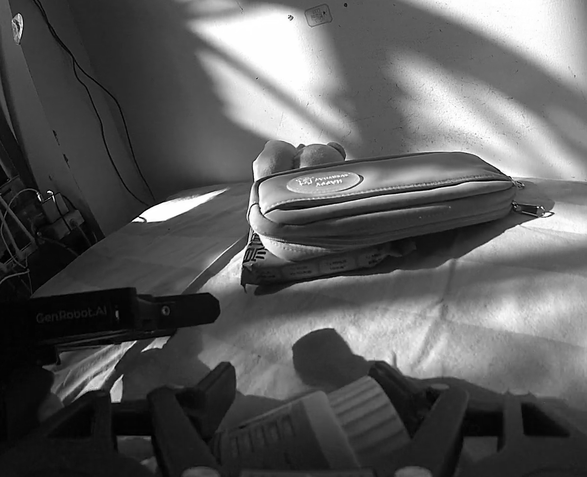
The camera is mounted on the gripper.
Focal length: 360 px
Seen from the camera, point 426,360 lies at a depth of 0.163 m.
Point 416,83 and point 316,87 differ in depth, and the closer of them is point 416,83.
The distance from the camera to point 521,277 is 0.191 m.
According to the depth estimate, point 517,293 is 0.180 m from the camera.
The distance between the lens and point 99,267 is 0.469 m.
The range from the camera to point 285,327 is 0.224 m.
